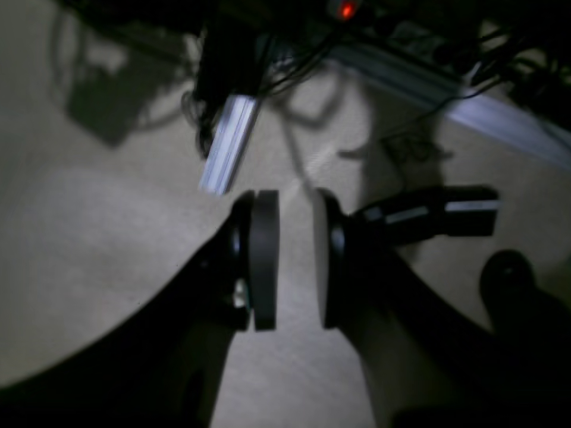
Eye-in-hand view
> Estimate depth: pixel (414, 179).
11.9 in.
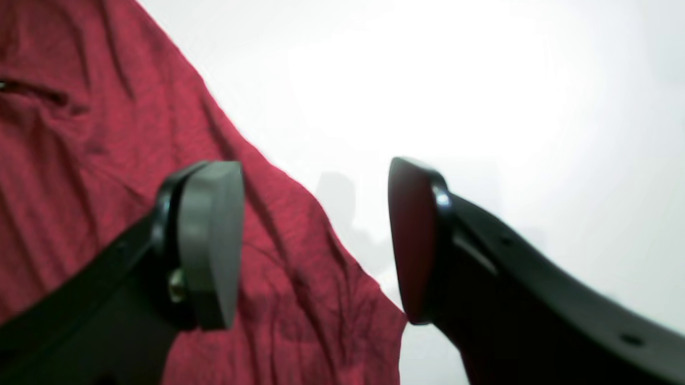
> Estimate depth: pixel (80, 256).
8.7 in.
